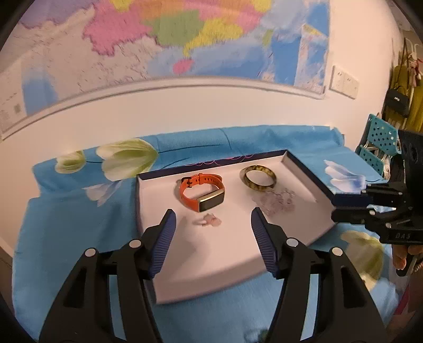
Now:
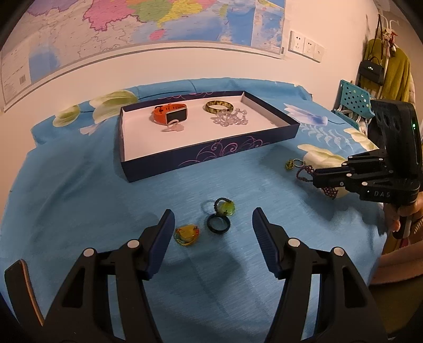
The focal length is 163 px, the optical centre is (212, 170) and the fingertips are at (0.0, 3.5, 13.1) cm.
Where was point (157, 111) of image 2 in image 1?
[184, 185]
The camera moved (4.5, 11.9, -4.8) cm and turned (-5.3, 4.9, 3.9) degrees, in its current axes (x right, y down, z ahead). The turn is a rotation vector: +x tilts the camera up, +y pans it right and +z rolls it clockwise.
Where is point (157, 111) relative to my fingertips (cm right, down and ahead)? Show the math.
In image 1: (184, 185)
Lens distortion: too large to triangulate
Estimated depth ≈ 28.7 cm
Right of the camera ≈ -10.7 cm
Down from the camera ≈ -11.4 cm
Offset = (right, down, depth) - fingertips = (-10.7, -11.4, 28.7) - (0.0, 3.5, 13.1) = (-10.7, -14.9, 15.6) cm
Between the fingers? no
